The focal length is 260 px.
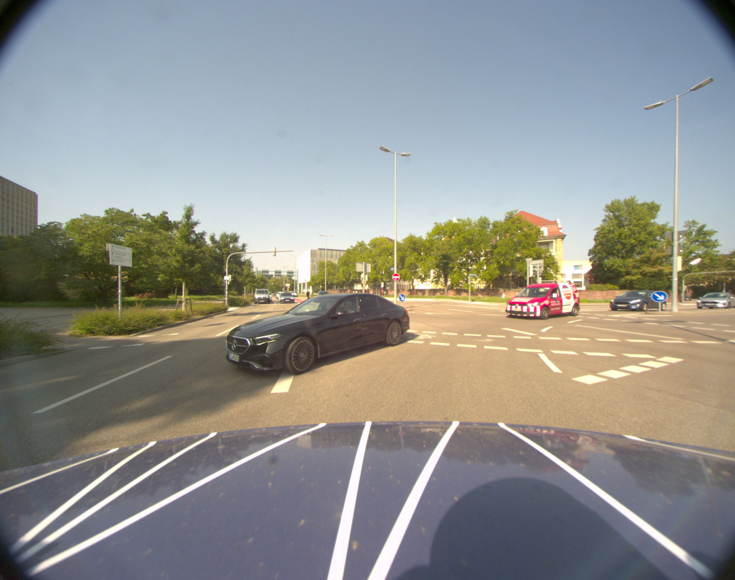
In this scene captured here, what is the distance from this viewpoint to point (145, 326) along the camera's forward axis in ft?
34.8

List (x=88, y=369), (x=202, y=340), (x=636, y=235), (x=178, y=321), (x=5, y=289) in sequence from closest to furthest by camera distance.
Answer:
1. (x=88, y=369)
2. (x=202, y=340)
3. (x=178, y=321)
4. (x=5, y=289)
5. (x=636, y=235)

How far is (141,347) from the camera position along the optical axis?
8280 mm

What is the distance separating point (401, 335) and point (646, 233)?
72.2 metres

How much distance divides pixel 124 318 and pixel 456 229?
57.7 m

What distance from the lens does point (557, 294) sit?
43.4 ft

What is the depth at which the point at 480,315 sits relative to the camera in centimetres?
1547

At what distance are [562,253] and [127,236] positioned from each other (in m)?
77.6

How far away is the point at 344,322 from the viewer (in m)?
5.58

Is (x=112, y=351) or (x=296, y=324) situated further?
(x=112, y=351)

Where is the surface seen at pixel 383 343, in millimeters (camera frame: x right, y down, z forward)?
(371, 1315, 6654)

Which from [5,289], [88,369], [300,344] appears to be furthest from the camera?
[5,289]

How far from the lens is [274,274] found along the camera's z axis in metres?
70.4

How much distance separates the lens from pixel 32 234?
691 inches

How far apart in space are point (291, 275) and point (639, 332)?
7110 centimetres

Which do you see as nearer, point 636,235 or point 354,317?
point 354,317

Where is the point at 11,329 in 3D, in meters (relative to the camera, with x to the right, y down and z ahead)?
(-8.86, 0.90, 6.39)

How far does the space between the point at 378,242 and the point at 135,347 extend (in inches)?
2794

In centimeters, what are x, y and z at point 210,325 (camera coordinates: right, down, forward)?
(-814, 169, 1326)

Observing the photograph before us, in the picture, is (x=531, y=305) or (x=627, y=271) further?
(x=627, y=271)

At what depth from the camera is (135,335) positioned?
10.1m

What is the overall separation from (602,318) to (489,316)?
5168mm

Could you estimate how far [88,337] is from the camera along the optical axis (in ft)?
30.8
